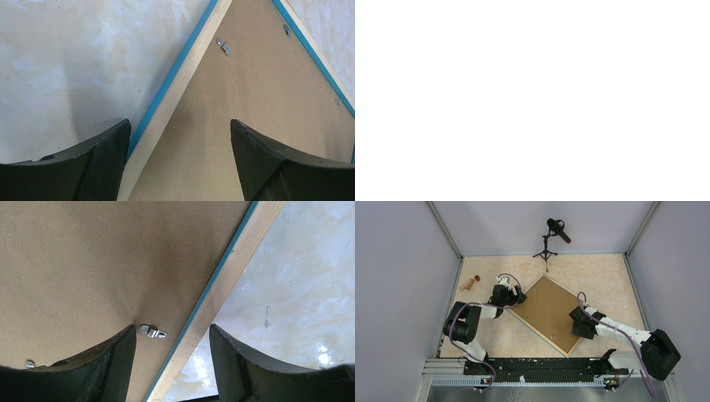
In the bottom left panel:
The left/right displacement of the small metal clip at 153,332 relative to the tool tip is 1.7 cm left.
